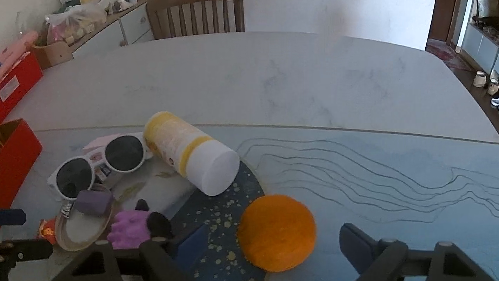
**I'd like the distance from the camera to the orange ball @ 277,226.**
~15.6 cm

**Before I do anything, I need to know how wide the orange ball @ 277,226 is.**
~5.1 cm

